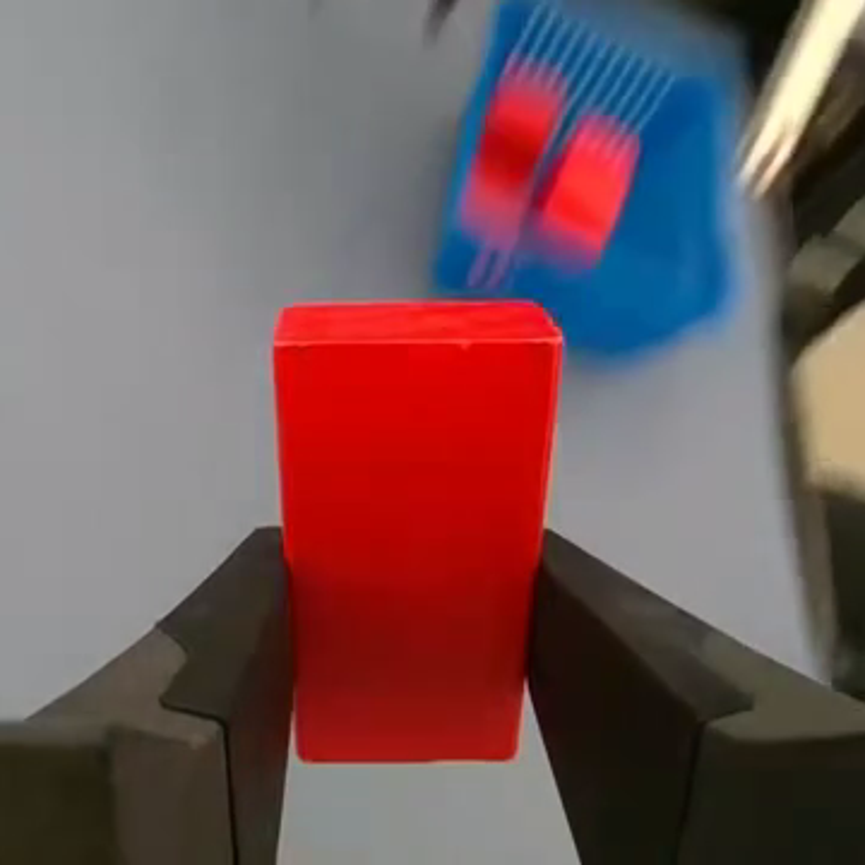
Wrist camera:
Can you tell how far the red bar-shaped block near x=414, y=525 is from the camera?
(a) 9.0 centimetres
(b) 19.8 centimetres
(a)
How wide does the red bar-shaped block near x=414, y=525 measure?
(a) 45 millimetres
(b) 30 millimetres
(b)
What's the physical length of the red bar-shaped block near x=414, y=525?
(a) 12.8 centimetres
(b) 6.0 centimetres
(b)
